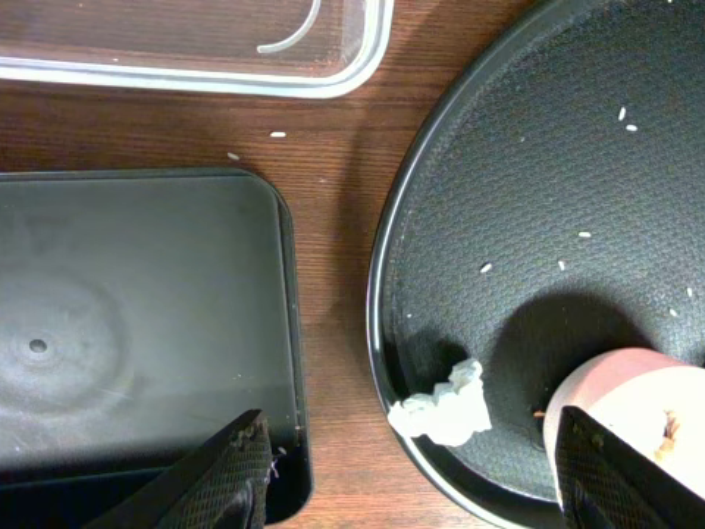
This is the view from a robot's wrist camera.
in-plane offset from the tool axis to the black tray seen at [528, 171]: 59mm to the right, then 7mm up
the white tissue wad seen at [442, 416] along-axis offset from the jaw tips: 125mm
forward gripper travel left to the black tray seen at [528, 171]: 175mm
the white tissue wad seen at [442, 416] lateral offset from jaws: 15mm to the right
